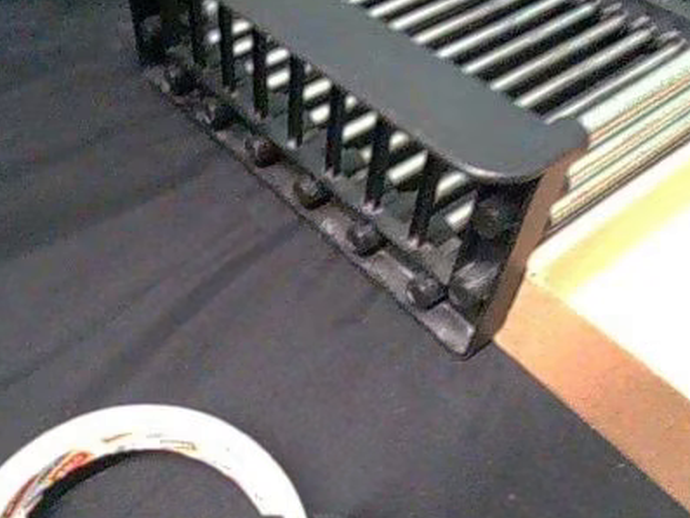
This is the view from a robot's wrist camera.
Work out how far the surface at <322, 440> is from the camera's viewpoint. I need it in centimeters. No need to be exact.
21
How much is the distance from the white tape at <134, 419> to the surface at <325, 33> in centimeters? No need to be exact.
13
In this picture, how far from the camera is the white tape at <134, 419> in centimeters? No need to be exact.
19
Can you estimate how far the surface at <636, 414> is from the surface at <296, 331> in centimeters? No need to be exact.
11
